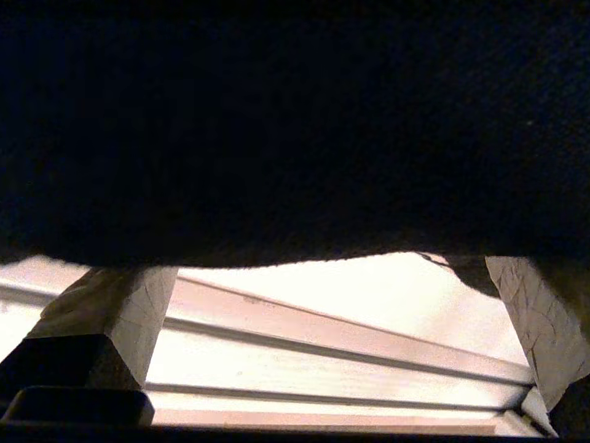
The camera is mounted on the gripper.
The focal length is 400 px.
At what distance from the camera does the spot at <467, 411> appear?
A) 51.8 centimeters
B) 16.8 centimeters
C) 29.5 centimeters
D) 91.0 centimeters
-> A) 51.8 centimeters
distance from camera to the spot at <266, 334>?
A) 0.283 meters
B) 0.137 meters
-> A) 0.283 meters
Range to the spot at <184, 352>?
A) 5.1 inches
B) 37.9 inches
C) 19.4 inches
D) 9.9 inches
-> D) 9.9 inches
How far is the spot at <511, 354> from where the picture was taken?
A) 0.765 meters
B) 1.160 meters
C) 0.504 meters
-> C) 0.504 meters
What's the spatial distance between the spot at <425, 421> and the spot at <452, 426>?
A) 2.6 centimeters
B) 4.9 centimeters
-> B) 4.9 centimeters
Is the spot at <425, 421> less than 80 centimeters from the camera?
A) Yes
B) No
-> A) Yes
